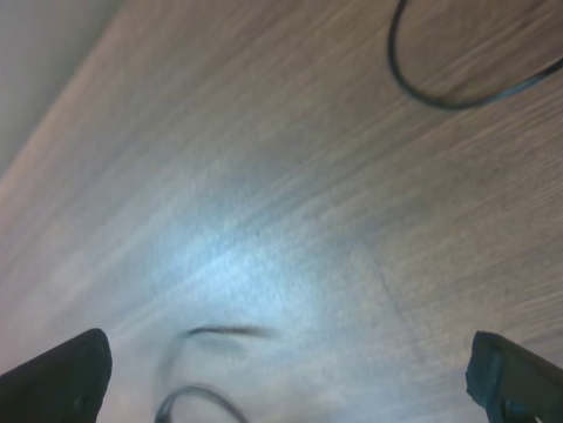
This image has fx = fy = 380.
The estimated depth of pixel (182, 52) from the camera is 0.319 m.
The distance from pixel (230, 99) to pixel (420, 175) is 0.158 m.
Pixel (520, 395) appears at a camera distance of 0.075 m.
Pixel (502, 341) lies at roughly 0.084 m from the camera.
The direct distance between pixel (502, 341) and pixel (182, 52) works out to 0.315 m.
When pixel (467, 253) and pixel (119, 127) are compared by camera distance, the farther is pixel (119, 127).
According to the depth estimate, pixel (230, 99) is 0.303 m from the camera.
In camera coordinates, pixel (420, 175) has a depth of 0.243 m.
